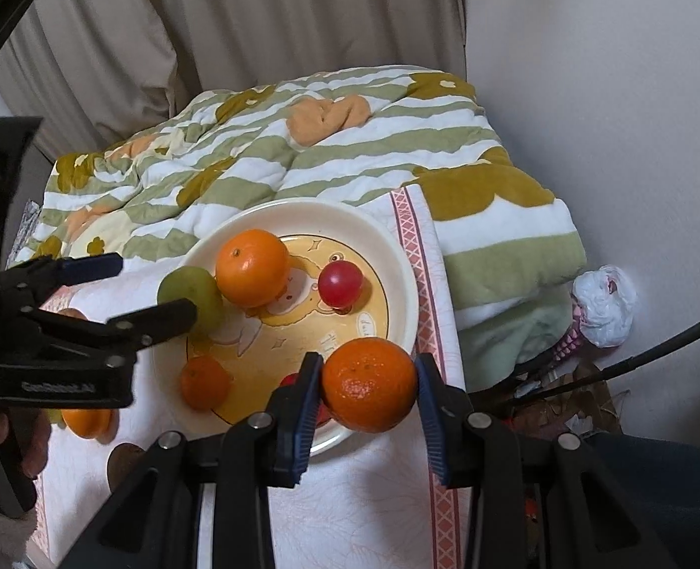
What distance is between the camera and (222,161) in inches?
27.67

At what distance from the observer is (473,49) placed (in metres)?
0.793

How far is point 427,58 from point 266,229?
1.253 metres

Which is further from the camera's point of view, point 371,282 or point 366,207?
point 366,207

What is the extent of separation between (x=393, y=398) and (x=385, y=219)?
0.661ft

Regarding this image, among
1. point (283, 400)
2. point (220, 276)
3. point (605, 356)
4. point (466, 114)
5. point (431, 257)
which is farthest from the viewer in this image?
point (466, 114)

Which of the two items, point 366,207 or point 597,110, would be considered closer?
point 366,207

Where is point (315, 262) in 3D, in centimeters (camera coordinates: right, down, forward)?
(-2.8, -1.7, 24.7)

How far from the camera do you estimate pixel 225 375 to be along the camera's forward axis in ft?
0.631

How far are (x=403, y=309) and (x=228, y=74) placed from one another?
1.360m

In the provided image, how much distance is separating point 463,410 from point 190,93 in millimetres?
1496

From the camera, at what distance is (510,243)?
349mm

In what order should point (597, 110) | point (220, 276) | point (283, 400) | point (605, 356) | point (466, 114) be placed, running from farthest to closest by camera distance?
point (466, 114)
point (605, 356)
point (597, 110)
point (220, 276)
point (283, 400)

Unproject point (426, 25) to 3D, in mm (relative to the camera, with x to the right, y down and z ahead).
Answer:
(290, -1047, 877)

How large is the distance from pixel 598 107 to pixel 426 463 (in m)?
0.665

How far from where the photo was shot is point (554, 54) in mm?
423

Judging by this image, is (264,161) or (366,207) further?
(264,161)

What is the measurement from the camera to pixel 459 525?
122 millimetres

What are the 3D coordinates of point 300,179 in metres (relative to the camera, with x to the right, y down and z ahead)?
(-0.110, -0.226, 0.633)

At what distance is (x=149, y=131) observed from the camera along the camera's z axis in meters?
0.975

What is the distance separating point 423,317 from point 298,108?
0.724 meters

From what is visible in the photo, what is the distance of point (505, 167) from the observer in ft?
1.300

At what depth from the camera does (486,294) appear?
36.9 cm
